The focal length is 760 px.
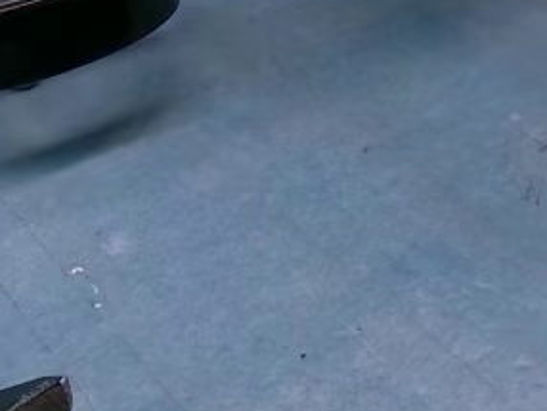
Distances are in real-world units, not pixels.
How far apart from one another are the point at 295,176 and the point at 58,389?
0.281ft

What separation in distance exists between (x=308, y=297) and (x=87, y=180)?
2.24 inches

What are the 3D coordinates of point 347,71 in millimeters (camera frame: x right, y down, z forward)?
(19, -35, 204)

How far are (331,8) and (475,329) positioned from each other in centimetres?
12.2

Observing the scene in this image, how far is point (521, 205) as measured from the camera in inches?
6.67

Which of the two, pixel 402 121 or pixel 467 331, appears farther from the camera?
pixel 402 121

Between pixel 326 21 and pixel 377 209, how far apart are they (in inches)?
3.12

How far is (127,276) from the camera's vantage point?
0.473ft

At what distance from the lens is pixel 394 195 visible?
0.169 metres

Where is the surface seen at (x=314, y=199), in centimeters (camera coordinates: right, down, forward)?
(0.9, -0.1, 16.6)

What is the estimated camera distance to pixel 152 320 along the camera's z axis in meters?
0.136

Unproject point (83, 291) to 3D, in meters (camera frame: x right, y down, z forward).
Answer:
(-0.036, 0.016, 0.140)

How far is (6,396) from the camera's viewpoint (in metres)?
0.089

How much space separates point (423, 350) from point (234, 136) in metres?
0.072

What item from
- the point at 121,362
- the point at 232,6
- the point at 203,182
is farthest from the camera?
the point at 232,6

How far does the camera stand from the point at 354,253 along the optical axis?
15.4 cm

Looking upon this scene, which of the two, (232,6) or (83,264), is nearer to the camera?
(83,264)

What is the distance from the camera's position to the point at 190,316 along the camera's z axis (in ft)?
0.451

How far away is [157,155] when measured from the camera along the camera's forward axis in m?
0.173

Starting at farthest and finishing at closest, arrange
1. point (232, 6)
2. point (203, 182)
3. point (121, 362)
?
point (232, 6), point (203, 182), point (121, 362)

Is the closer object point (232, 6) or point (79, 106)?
point (79, 106)

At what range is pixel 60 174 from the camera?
0.165 meters

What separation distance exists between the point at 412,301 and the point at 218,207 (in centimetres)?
4.5
